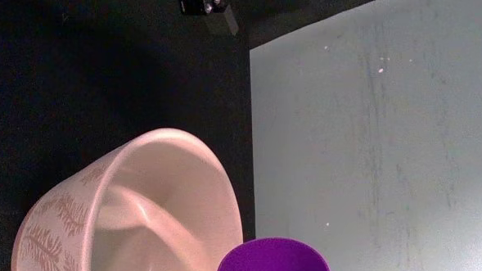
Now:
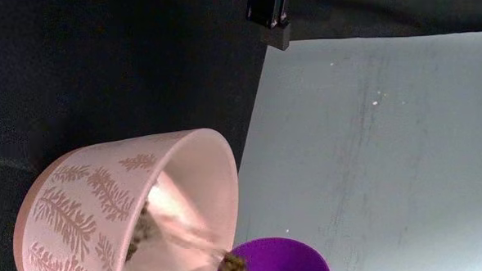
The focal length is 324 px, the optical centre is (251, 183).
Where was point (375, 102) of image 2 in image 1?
[381, 70]
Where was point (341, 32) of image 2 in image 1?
[324, 11]
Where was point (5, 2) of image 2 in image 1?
out of view
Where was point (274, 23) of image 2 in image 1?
[209, 8]
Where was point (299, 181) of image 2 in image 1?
[325, 171]
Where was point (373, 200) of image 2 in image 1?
[408, 169]
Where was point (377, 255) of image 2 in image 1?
[429, 225]
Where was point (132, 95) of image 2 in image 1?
[107, 123]
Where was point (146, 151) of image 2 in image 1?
[100, 164]
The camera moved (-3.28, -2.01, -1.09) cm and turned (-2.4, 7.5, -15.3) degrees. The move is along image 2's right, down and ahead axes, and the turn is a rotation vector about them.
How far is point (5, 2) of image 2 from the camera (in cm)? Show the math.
Same point in image 1: out of view, so can't triangulate
Estimated depth ≈ 13.7 cm
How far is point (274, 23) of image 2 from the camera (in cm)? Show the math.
Same point in image 1: (209, 8)
Lens distortion: small
Without the rotation = (209, 8) rotated by (2.4, -7.5, 15.3) degrees = (216, -24)
Disparity in x = 216 - 274 = -58 px
Pixels from centre = 216 - 251 = -35 px
Depth = (focal length * move right - pixels from centre * move ahead) / disparity = (324 * (-3.28) - (-35) * (-1.09)) / (-58) = (-1062.72 - 38.15) / (-58) = -1100.87 / (-58) = 19.0 cm
